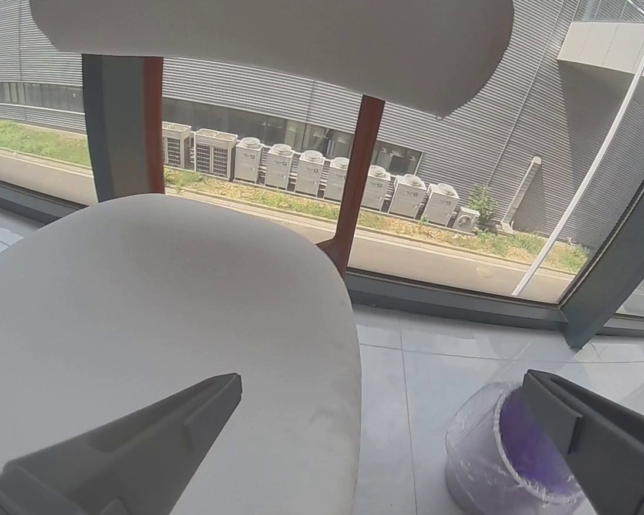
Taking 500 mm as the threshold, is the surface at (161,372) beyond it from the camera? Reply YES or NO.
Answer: NO.
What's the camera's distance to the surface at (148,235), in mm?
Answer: Looks like 302 mm.
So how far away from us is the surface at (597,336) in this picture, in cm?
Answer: About 86.1 cm.
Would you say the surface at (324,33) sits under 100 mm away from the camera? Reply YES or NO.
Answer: NO.
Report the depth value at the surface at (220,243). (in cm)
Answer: 31.0 cm.
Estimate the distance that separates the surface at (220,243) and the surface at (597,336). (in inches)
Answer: Somewhere around 51.4 in.
